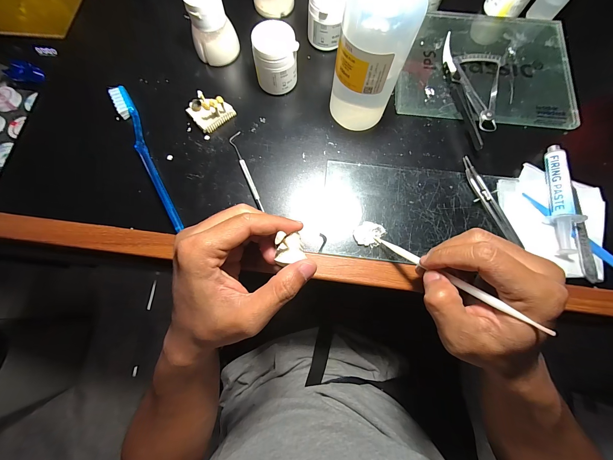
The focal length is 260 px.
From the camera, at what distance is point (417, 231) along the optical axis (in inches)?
10.14

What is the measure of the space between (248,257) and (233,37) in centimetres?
25.7

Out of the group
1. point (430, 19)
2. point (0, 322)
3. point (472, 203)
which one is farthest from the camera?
point (0, 322)

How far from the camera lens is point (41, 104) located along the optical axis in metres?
0.303

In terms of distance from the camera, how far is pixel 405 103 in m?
0.293

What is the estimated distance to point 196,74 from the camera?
0.996ft

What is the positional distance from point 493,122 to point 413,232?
15.1cm

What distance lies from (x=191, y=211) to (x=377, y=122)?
22.4 centimetres

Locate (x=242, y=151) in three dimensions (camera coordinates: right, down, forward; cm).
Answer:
(-6.9, -8.5, 27.9)

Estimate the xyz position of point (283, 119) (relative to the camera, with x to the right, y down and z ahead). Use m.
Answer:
(-0.026, -0.125, 0.292)

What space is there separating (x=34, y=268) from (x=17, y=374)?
47.2cm

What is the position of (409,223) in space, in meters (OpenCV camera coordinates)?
(0.104, -0.007, 0.260)

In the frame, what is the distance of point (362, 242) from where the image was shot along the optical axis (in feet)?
0.829

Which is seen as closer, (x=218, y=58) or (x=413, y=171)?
(x=413, y=171)

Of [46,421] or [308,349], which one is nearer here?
[308,349]

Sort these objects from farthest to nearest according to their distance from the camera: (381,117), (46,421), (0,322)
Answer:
(46,421)
(0,322)
(381,117)

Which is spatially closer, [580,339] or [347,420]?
[347,420]

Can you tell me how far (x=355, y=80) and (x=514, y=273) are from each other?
19.2 centimetres

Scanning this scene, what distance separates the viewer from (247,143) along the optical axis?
0.926 ft

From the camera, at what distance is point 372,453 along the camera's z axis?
286 millimetres

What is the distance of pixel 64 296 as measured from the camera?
0.886m

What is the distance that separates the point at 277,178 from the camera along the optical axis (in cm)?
27.3

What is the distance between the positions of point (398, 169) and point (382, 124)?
60 millimetres
